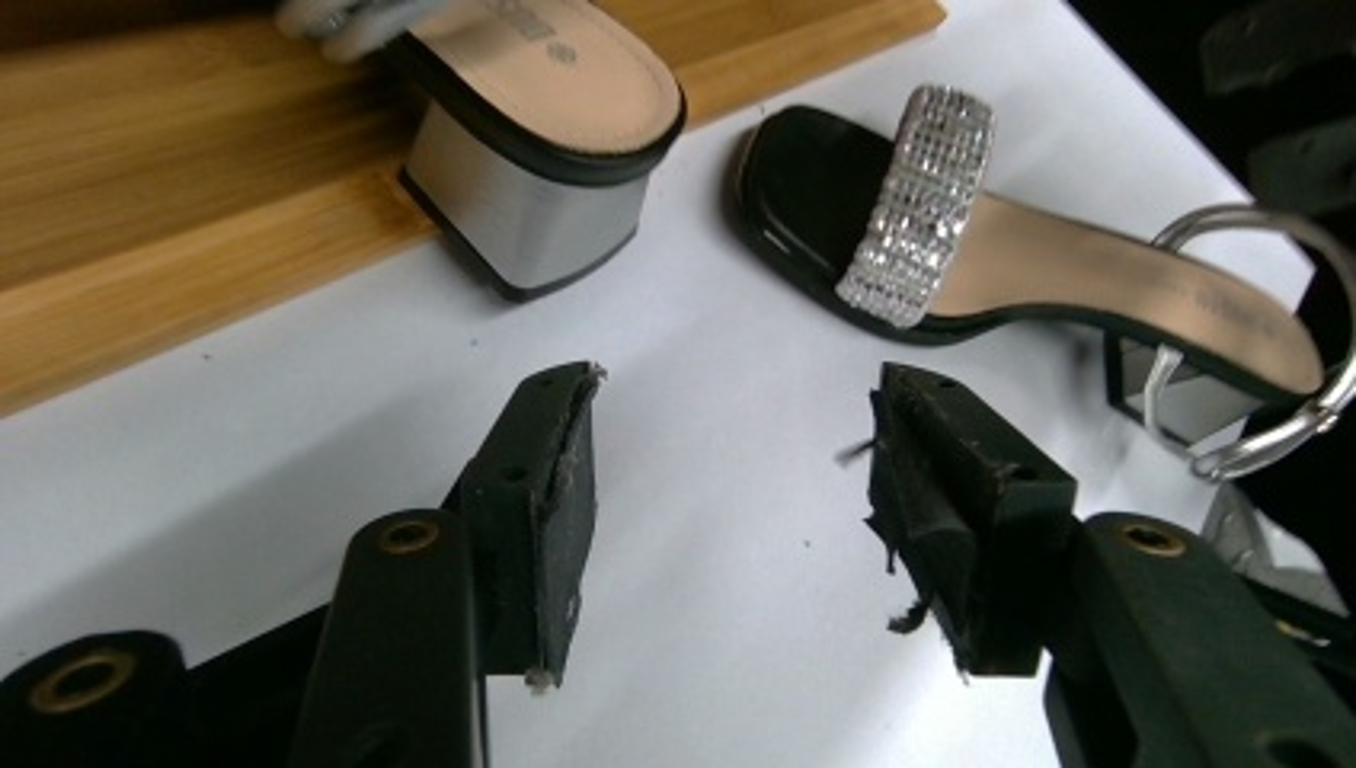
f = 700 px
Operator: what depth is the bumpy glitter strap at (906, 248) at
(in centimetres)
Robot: 22.3 centimetres
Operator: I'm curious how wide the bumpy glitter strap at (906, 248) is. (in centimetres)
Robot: 2.9 centimetres
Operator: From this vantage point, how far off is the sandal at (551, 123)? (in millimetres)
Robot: 146 millimetres
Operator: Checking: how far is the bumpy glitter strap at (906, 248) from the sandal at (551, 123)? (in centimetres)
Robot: 12.6 centimetres
